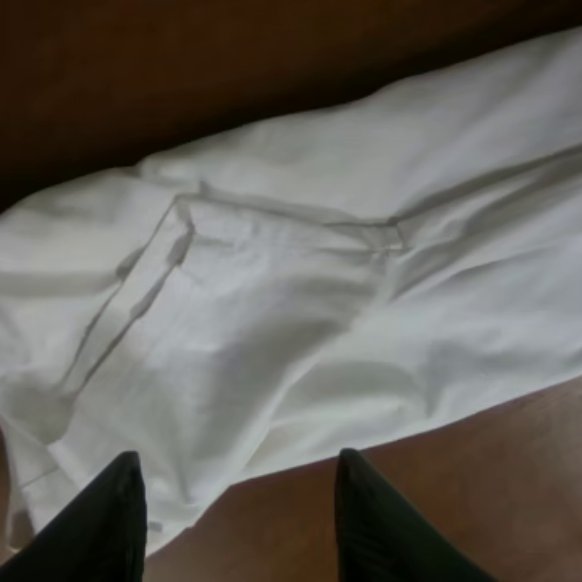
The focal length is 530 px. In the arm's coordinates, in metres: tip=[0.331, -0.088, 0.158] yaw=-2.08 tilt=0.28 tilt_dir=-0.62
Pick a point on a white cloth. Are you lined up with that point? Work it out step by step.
White cloth: pixel (254, 304)
Going straight down, the gripper lands at: (230, 302)
Error right in the image ≈ 0.011 m
Error up in the image ≈ -0.002 m
Image right, in the arm's axes = (cos(yaw), sin(yaw)) = (cos(-2.08), sin(-2.08)) = (-0.487, -0.873)
Image up, in the arm's axes = (-sin(yaw), cos(yaw)) = (0.873, -0.487)
Move = error right * image right + error up * image up = 0.011 * (-0.487, -0.873) + (-0.002) * (0.873, -0.487) = (-0.007, -0.009) m
Target = tip + move = (0.331, -0.088) + (-0.007, -0.009) = (0.324, -0.097) m
Length of the move = sqrt((-0.007)^2 + (-0.009)^2) = 0.011 m
Lined up (within 0.02 m)? 0.011 < 0.02, so yes
